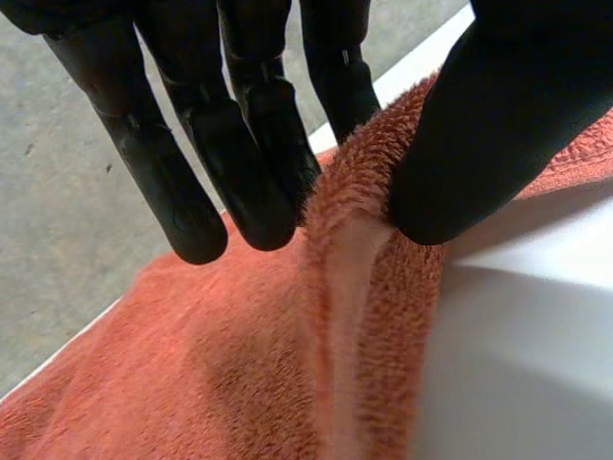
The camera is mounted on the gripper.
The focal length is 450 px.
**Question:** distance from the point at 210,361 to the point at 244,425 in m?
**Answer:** 0.046 metres

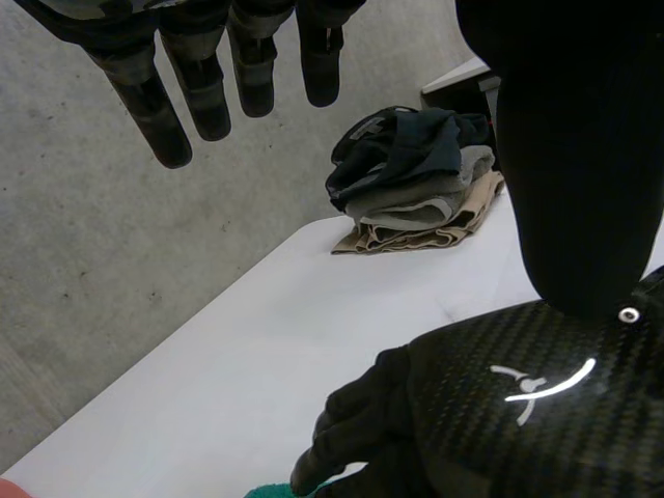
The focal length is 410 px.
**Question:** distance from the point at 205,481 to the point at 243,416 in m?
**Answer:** 0.075 metres

